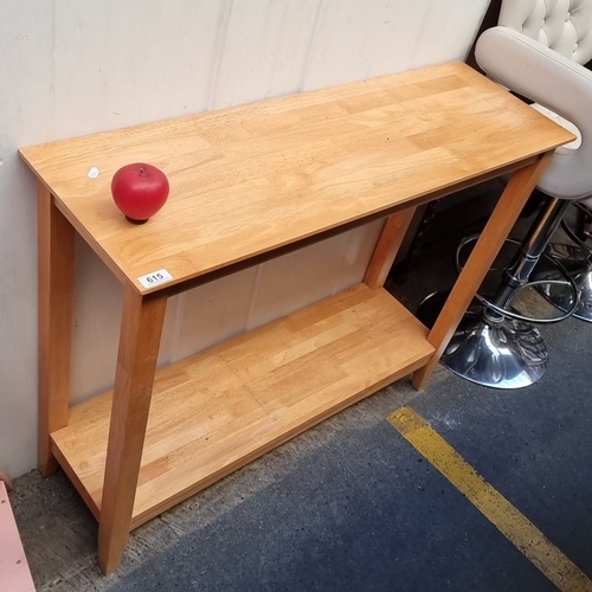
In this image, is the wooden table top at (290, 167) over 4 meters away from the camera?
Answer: no
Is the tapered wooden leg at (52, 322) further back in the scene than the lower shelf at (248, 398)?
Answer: no
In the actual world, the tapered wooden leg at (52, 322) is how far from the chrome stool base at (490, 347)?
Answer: 1.30 meters
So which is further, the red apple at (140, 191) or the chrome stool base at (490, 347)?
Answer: the chrome stool base
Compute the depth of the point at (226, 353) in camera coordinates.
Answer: 2.39 meters
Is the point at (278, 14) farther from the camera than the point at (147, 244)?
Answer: yes
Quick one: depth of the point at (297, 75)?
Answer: 2.04 meters
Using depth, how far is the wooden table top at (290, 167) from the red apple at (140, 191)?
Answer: 0.34 meters
